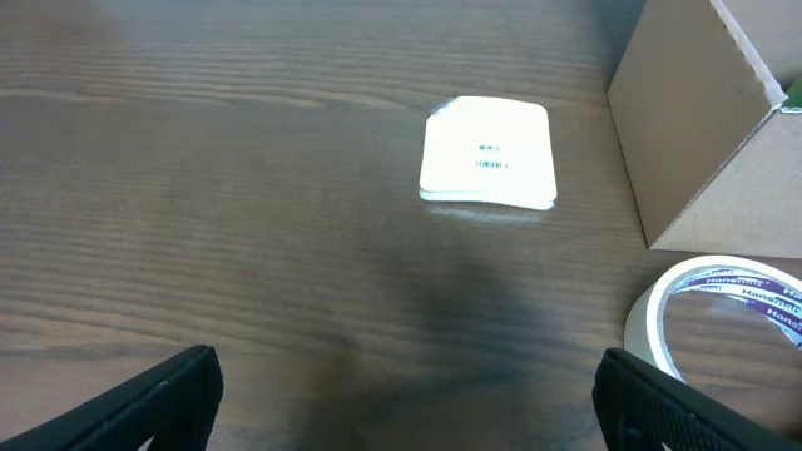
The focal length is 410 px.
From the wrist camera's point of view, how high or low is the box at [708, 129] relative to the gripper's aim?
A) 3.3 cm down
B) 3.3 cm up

B

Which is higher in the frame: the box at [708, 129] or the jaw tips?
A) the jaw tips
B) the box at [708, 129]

B

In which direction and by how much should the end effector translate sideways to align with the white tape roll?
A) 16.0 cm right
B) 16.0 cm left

A

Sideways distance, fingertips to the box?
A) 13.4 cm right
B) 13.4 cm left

A

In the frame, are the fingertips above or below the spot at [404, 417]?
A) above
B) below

A

